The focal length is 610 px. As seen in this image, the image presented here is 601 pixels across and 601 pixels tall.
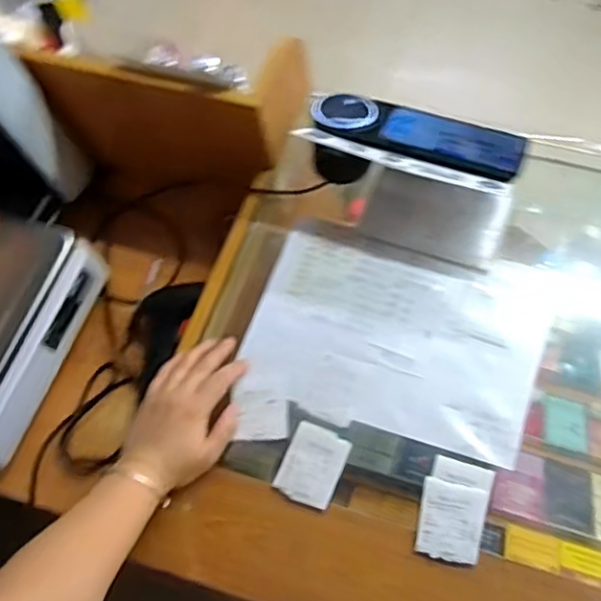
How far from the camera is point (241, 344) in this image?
648 mm

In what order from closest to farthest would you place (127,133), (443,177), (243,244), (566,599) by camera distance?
(566,599)
(443,177)
(243,244)
(127,133)

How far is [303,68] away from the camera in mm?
713

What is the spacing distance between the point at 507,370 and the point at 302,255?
0.25 m

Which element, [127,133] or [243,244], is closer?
[243,244]

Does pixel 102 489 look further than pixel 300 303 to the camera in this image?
No

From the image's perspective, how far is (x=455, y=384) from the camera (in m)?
0.60

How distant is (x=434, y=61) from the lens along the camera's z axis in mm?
2139

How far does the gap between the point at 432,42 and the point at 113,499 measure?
213.2 centimetres

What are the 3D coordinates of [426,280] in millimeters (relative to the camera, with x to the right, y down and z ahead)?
(137, -22, 648)

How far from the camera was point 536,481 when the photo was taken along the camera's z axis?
66.3cm

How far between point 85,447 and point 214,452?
0.22 m

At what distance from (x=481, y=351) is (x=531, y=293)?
8.7cm

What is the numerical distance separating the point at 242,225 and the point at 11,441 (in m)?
0.35

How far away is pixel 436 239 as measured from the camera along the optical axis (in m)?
0.68

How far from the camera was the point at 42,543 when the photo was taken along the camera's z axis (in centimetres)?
44.2

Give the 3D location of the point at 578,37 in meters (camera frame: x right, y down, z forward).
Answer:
(0.974, -0.919, 2.055)

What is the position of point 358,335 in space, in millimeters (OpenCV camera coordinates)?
(62, 37, 630)

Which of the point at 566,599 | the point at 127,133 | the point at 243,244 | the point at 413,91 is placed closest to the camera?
the point at 566,599

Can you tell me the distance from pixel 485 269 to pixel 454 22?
6.297ft

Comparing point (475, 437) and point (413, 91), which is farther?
point (413, 91)

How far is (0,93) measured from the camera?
71.5cm

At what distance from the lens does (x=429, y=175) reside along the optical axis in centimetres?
61.8
